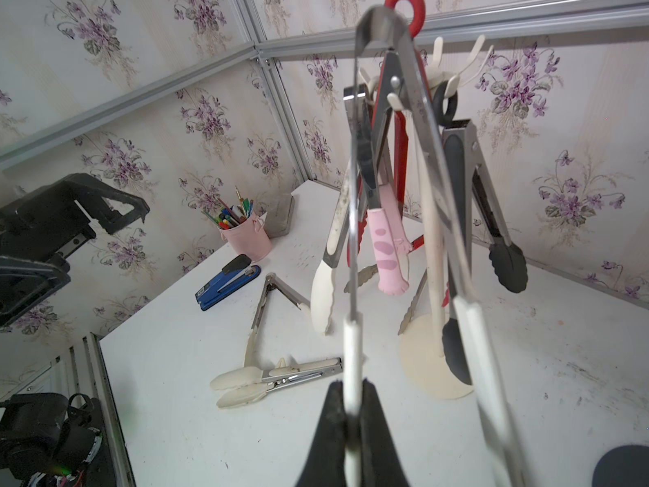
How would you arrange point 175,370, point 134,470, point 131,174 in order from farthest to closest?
point 131,174
point 175,370
point 134,470

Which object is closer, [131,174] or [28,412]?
[28,412]

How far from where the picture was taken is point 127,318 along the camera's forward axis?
0.806 metres

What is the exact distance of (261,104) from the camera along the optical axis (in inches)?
33.09

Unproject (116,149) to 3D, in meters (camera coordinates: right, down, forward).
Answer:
(-0.468, -0.200, 0.676)

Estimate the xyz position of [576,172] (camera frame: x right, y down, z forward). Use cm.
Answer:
(41.6, -10.9, 41.1)

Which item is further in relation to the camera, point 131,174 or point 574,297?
point 131,174

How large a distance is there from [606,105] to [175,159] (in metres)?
0.877

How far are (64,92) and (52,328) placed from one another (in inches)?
19.52

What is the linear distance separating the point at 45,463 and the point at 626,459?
0.794 meters

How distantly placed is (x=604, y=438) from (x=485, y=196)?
0.368 meters

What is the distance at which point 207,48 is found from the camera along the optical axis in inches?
28.04

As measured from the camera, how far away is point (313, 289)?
0.998ft

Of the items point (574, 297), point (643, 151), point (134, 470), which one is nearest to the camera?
point (643, 151)

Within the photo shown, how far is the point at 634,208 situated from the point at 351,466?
573 millimetres

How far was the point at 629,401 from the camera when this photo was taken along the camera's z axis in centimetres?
32.9

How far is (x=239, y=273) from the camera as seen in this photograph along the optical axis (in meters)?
0.708

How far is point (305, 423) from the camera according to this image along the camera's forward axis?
444 millimetres

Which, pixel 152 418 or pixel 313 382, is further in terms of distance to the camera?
pixel 152 418

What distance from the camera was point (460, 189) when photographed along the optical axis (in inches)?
6.76

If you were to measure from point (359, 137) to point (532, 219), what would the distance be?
0.496 metres

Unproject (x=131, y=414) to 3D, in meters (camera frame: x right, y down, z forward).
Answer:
(-0.359, 0.301, 0.559)

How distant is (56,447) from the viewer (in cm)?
46.7
